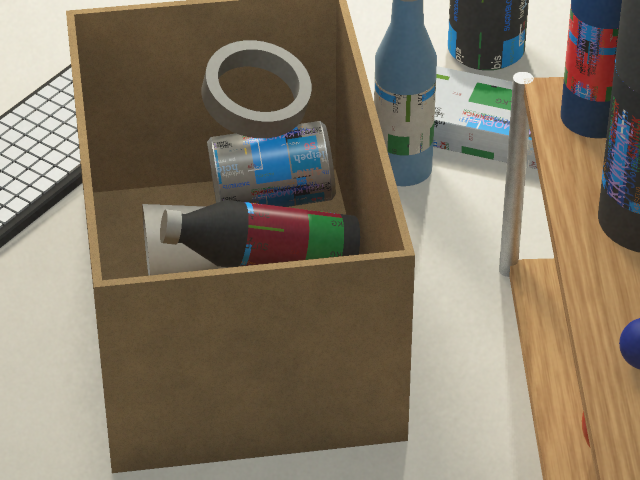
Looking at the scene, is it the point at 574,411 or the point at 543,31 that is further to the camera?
the point at 543,31

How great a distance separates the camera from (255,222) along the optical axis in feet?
6.19

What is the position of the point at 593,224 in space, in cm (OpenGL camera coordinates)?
(22.3, 1.3, -174.7)

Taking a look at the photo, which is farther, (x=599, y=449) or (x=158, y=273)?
(x=158, y=273)

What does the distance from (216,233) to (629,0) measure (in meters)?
0.47

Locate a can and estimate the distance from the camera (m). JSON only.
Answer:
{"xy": [274, 167], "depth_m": 1.944}

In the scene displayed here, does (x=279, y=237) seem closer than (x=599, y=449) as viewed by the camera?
No

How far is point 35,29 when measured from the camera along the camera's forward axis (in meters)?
2.34

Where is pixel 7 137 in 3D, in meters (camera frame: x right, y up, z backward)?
(-0.316, 0.104, -2.170)

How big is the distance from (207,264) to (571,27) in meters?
0.42

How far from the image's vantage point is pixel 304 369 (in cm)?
180.4

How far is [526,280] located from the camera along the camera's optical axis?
6.613 feet

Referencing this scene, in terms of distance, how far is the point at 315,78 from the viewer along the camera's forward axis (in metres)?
2.07

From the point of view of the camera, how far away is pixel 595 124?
71.65 inches

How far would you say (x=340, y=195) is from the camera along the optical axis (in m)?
2.12

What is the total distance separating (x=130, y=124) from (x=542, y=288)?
0.43 metres

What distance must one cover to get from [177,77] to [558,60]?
0.46 meters

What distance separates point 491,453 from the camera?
1871 mm
